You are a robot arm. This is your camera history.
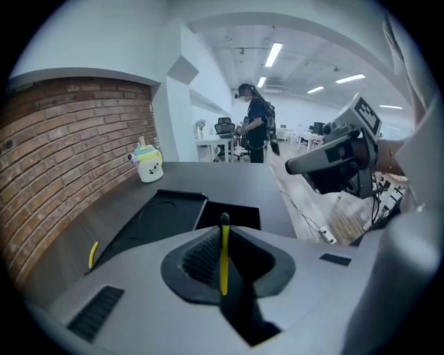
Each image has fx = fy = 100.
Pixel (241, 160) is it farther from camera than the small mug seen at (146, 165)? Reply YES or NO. YES
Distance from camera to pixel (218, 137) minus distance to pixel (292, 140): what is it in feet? -9.4 ft
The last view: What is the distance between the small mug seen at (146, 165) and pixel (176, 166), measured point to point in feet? 0.7 ft
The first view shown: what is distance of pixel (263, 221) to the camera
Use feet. 0.8 ft
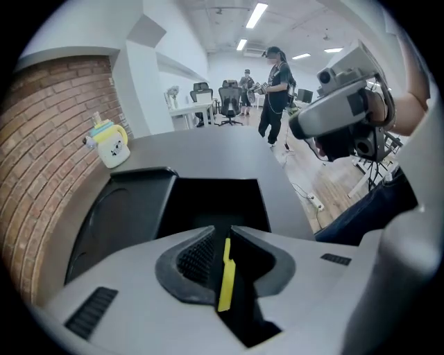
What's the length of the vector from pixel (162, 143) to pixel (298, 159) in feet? 6.3 ft
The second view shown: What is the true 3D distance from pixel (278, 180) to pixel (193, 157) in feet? 0.8 ft
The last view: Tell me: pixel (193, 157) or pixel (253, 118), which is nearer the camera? pixel (193, 157)
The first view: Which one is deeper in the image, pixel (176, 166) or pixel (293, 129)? pixel (293, 129)
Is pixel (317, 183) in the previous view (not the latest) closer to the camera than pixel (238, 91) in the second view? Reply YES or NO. YES
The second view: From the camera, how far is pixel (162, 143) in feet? 1.3 ft
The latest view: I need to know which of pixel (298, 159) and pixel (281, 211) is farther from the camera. pixel (298, 159)
